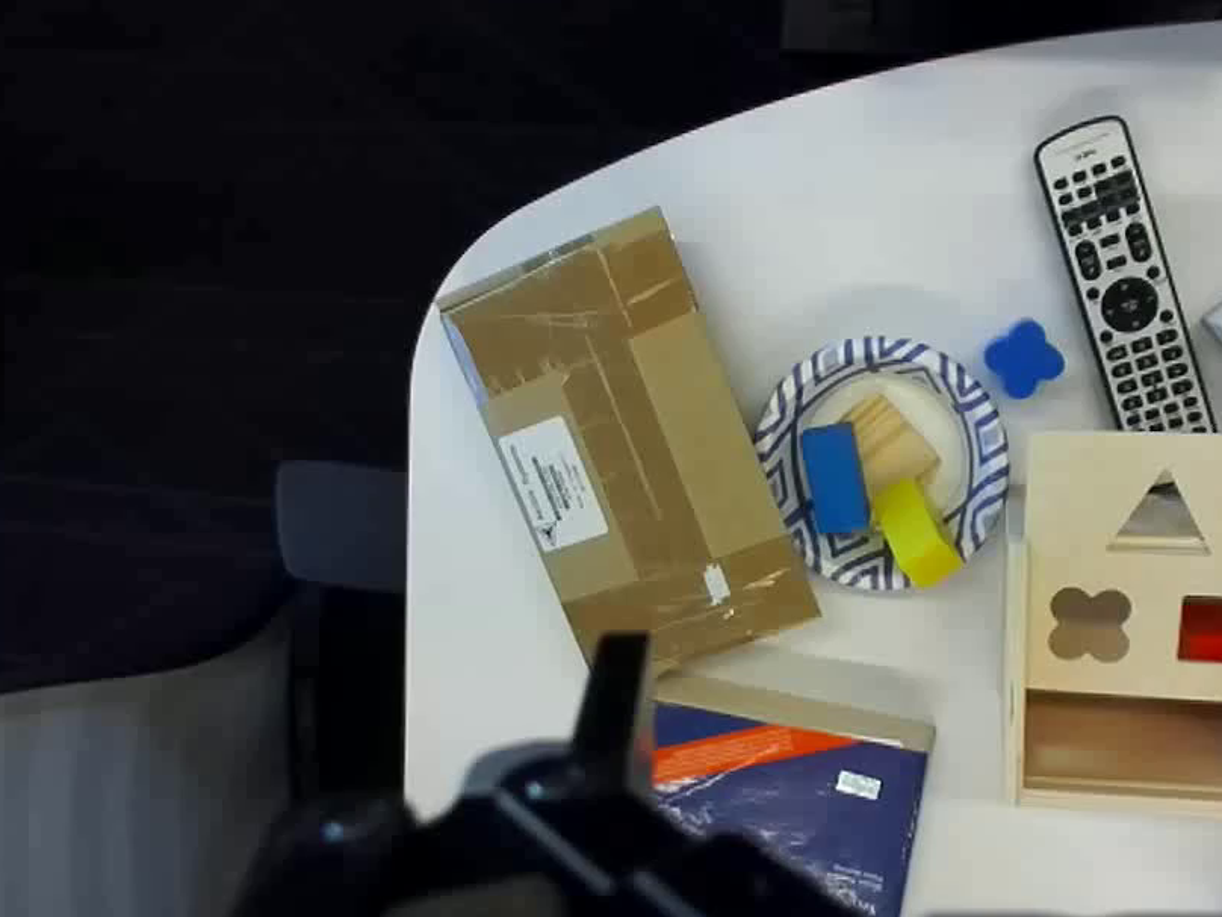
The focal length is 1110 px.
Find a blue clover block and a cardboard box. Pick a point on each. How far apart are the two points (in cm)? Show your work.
Blue clover block: at (1026, 357), depth ≈ 60.7 cm
Cardboard box: at (654, 454), depth ≈ 64.0 cm
Difference in the image plane ≈ 21.2 cm
Depth difference = 64.0 - 60.7 = 3.3 cm
Straight-line distance = sqrt(difference in the image plane^2 + depth difference^2) = sqrt(21.2^2 + 3.3^2) = 21.5 cm
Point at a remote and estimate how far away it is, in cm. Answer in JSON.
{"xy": [1128, 303], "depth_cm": 60.0}
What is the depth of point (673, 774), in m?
0.714
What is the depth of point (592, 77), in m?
1.483
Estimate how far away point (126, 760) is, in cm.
77.0
